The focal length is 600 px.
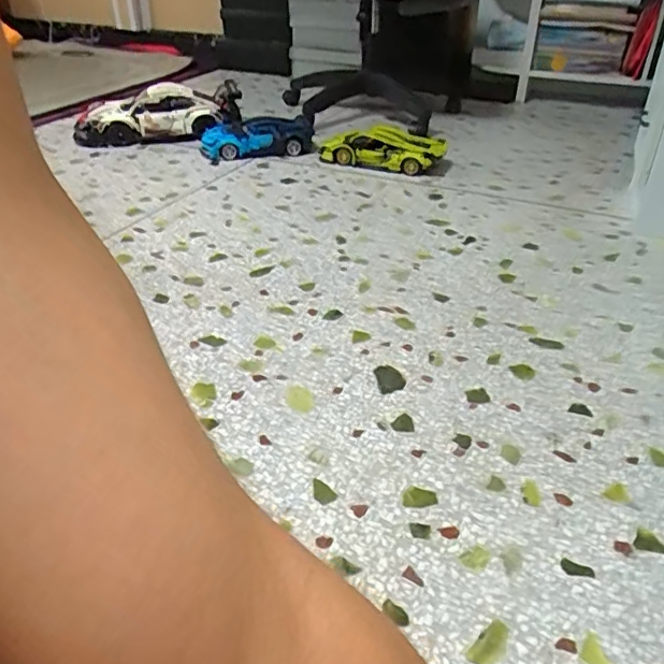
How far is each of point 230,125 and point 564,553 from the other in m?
1.647

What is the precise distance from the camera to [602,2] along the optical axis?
209.0 centimetres

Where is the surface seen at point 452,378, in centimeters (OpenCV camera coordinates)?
(17.9, 6.9, 89.1)

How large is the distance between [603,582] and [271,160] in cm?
141.1

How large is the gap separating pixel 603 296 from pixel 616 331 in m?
0.107

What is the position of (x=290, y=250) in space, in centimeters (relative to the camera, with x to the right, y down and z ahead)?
(-8.7, -17.0, 126.3)

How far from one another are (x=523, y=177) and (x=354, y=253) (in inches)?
26.65

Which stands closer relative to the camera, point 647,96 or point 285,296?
point 285,296

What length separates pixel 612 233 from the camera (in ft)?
4.365

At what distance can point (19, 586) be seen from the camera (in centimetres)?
12.1

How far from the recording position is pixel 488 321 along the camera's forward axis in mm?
1033

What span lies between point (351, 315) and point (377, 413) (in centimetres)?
25.0

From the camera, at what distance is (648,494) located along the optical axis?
714 mm

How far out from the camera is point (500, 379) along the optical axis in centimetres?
89.0

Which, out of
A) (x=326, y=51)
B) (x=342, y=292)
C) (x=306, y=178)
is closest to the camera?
(x=342, y=292)

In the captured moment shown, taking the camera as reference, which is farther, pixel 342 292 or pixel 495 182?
pixel 495 182

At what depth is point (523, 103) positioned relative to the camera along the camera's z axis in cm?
225.9

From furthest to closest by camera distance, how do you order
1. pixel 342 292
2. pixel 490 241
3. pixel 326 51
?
pixel 326 51
pixel 490 241
pixel 342 292

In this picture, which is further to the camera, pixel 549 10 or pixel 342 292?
pixel 549 10

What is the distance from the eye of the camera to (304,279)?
1.155 metres

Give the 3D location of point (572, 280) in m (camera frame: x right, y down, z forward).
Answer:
(0.461, -0.098, 1.155)

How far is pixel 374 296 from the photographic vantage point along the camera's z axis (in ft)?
3.576

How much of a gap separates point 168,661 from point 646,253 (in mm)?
1334
